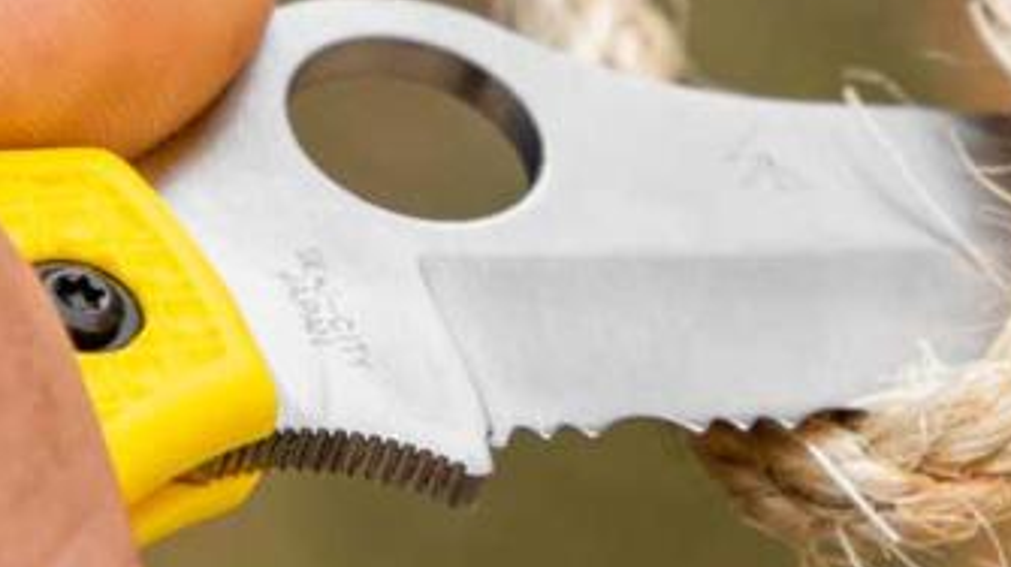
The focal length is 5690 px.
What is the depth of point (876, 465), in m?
0.335
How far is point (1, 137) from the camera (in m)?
0.324
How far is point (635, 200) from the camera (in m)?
0.338
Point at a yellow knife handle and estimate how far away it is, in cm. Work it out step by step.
Location: (137, 324)
Edge pixels: (40, 149), (233, 505)
Size in pixels = sqrt((233 - 40)**2 + (505 - 149)**2) = 405 px
Real size ~ 2.3 cm
Distance from the camera = focal length * real size / size in pixels = 5690 * 2.3 / 405 = 32.3 cm
